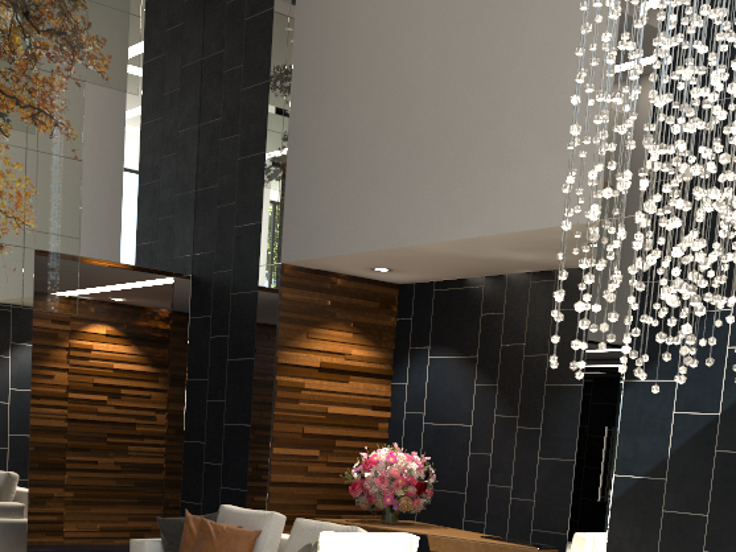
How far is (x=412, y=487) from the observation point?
9.11 meters

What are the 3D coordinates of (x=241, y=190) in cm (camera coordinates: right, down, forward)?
(-109, -69, 1029)

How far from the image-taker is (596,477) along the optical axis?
696 cm

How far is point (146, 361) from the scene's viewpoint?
13.6m

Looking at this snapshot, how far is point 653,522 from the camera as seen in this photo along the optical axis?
6597mm

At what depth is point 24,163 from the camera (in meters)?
8.81

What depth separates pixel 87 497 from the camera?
1300 centimetres

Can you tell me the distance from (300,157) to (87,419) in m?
4.97

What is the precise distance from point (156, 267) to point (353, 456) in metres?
2.43

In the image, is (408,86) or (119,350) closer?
(408,86)

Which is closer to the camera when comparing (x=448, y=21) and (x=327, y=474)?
(x=448, y=21)

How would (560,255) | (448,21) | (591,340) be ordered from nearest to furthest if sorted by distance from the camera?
(560,255)
(591,340)
(448,21)

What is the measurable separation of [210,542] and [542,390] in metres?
2.91

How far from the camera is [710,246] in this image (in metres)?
6.68

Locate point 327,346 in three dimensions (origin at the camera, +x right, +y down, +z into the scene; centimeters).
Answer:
(-35, 59, 995)

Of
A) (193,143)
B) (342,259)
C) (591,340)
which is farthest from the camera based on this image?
(193,143)

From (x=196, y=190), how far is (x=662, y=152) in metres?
6.19

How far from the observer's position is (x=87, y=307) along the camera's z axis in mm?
13246

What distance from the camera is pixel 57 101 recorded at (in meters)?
9.04

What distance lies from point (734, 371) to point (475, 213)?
90.9 inches

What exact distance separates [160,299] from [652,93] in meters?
8.09

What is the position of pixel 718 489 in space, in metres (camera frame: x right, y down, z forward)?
(1.94, 1.15, 6.33)
